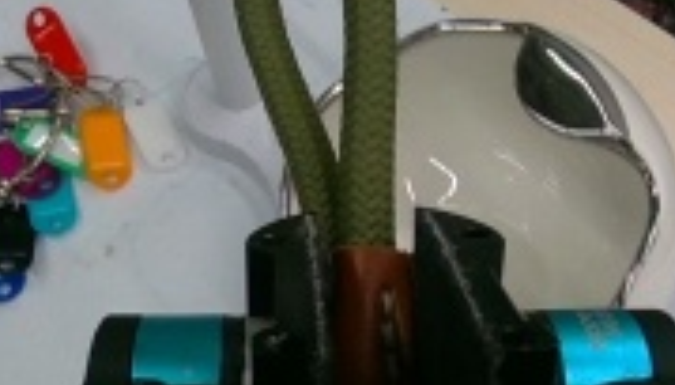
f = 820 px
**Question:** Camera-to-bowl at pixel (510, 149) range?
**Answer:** 317 mm

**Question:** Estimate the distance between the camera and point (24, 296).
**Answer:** 362 mm

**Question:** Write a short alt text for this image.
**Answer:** A black and teal gripper grasps the brown end of an olive-green braided cord above a white surface with colorful key tags and a pale, silver-rimmed dish.

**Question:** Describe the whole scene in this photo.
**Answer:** A black gripper with teal bands on either side holds a brown, stitched piece from which two olive-green braided cords extend upward. Behind it on a white surface sits a rounded, shiny pale dish with a silvery wavy rim. A bunch of colorful key tags on metal rings lies at the left.

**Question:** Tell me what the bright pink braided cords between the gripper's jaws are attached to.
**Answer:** The braided cords are olive green, not bright pink, and they're attached to a brown, stitched piece.

